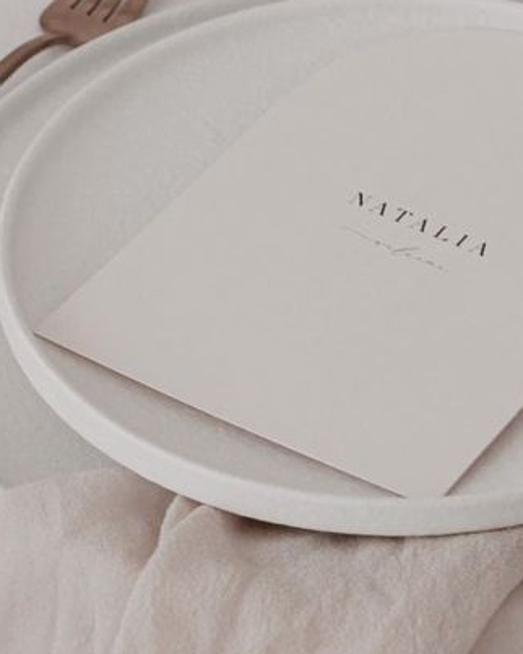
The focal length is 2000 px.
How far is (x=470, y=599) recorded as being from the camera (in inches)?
24.4

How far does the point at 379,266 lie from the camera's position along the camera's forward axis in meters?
0.72

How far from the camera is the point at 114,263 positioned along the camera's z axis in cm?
73

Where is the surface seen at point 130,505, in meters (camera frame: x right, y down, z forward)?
(-0.04, 0.06, 0.67)

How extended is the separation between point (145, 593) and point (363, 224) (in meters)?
0.18

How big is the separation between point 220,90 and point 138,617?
27cm

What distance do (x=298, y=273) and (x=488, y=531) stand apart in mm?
133

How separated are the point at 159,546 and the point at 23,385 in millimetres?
112

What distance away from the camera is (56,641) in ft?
2.14

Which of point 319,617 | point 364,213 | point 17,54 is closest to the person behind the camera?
point 319,617

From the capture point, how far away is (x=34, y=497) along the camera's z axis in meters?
0.66

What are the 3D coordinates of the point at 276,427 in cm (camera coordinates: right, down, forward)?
(1, 3, 67)

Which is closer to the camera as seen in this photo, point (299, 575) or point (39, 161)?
point (299, 575)

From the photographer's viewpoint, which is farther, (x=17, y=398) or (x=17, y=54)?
(x=17, y=54)

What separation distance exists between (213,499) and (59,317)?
10 cm

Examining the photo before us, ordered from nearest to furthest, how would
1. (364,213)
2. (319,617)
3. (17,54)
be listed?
(319,617), (364,213), (17,54)

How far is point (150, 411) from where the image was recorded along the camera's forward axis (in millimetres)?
682

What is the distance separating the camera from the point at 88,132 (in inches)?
31.3

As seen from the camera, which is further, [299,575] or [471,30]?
[471,30]

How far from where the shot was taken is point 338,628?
619 millimetres

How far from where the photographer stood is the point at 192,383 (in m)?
0.68

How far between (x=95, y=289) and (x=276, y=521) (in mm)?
128

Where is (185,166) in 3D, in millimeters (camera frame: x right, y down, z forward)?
(-30, -63, 785)
